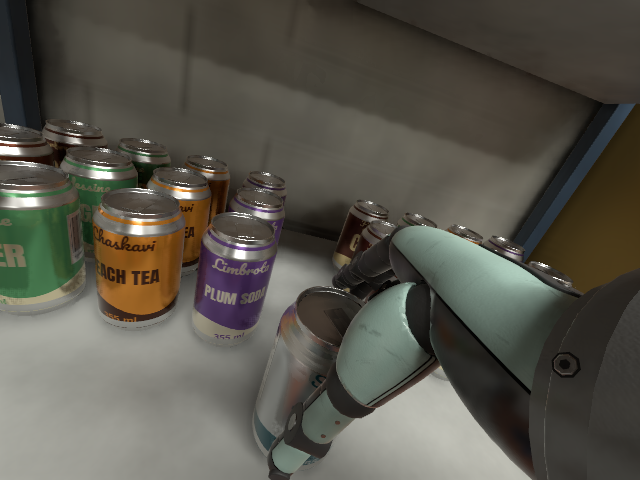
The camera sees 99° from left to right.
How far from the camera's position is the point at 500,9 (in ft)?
1.00

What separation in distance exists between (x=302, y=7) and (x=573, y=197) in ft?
2.04

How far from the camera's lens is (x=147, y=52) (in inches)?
17.02

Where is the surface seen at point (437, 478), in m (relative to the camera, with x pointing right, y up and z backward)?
(0.093, -0.190, -0.216)

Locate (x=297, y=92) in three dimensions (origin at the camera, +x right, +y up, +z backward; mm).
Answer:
(-39, 255, -469)

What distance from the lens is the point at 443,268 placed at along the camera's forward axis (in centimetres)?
8.3

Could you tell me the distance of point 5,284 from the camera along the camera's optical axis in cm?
21.3

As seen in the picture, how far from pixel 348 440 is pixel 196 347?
15.7cm

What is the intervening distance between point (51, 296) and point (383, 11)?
1.758ft

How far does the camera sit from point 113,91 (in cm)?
45.2

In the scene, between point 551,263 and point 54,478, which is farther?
point 551,263

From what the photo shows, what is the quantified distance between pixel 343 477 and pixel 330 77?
522mm

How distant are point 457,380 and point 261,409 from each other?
0.16 m

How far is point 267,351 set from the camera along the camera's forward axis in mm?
277

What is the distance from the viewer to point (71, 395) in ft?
0.64

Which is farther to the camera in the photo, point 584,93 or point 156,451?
point 584,93

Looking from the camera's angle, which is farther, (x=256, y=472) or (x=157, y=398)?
(x=157, y=398)

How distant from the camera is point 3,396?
0.600 ft

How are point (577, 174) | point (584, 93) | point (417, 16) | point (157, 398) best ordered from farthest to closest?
point (577, 174), point (584, 93), point (417, 16), point (157, 398)

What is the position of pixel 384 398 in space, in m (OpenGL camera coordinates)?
(0.022, -0.055, -0.094)

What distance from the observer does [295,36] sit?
43.5 cm

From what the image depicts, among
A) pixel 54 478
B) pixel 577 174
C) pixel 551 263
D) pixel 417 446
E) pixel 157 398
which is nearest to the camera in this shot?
pixel 54 478

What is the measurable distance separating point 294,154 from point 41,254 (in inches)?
15.19
